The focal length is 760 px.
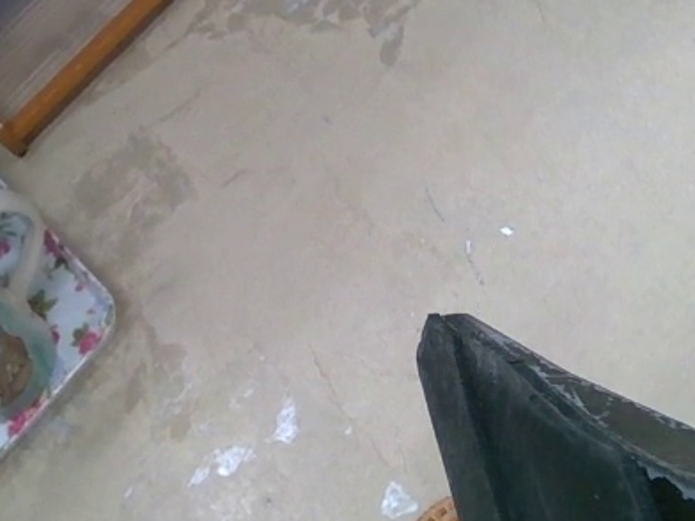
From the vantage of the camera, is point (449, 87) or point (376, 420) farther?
point (449, 87)

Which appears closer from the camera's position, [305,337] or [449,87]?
[305,337]

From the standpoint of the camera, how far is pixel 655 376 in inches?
14.81

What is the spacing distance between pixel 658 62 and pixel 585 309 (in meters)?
0.152

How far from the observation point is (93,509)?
1.365 feet

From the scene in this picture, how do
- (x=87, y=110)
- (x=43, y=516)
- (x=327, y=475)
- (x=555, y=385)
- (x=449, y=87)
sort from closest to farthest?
1. (x=555, y=385)
2. (x=327, y=475)
3. (x=43, y=516)
4. (x=449, y=87)
5. (x=87, y=110)

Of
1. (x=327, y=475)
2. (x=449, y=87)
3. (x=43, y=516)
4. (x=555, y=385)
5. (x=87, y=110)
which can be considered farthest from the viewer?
(x=87, y=110)

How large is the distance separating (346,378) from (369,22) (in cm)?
24.3

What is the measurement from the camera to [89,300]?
0.469 metres

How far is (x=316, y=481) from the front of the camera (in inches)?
15.50

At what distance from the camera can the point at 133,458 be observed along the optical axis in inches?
16.64

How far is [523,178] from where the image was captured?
434mm

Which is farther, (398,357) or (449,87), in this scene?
(449,87)

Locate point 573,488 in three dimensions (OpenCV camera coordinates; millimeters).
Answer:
(25, 26, 92)

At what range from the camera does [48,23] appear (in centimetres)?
59.7

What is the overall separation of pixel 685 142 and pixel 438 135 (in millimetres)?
129

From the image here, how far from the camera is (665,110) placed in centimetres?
43.0

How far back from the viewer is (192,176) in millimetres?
494

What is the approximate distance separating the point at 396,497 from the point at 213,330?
13.9 centimetres

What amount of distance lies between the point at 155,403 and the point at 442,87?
25.5cm

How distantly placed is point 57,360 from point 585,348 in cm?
30.1

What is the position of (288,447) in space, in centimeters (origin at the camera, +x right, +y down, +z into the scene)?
(-3.3, 9.7, 40.5)

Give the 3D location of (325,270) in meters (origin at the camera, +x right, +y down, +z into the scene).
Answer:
(-0.014, 0.005, 0.441)
